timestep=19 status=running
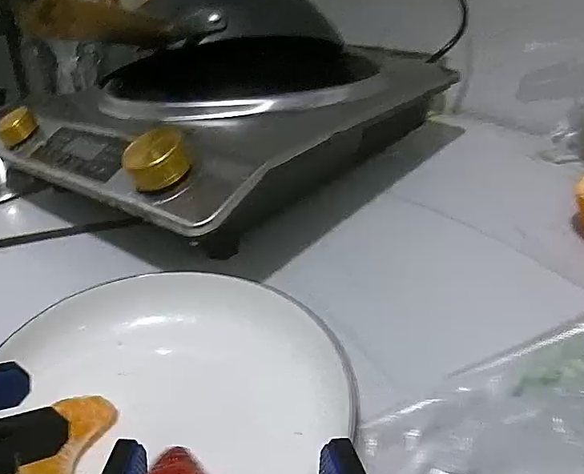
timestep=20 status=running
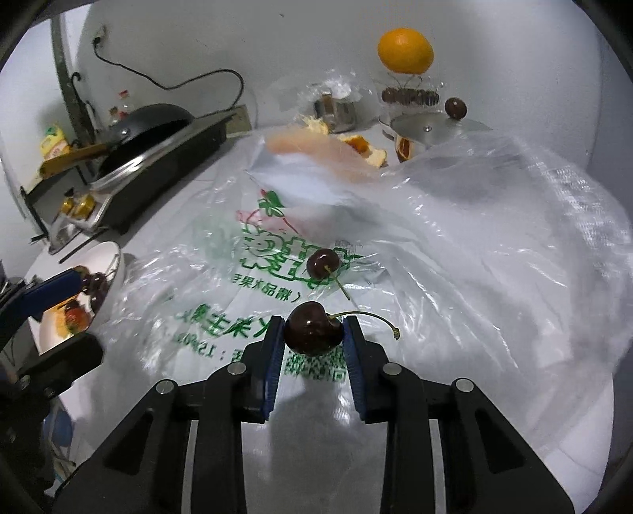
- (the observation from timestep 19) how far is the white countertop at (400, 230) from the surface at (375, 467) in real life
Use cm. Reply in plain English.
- roughly 21.2 centimeters
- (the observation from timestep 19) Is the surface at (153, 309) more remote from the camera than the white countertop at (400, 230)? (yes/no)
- No
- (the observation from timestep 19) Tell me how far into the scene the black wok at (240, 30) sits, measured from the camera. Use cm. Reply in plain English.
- 45.4 centimeters, roughly.
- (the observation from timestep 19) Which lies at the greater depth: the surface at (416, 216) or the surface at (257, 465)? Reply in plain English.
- the surface at (416, 216)
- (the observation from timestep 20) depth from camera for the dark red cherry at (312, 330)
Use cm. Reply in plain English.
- The depth is 10.8 centimeters.
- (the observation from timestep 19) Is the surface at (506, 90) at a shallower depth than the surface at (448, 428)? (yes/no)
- No
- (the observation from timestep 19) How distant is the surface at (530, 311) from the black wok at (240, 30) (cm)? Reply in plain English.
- ~35.8 centimeters
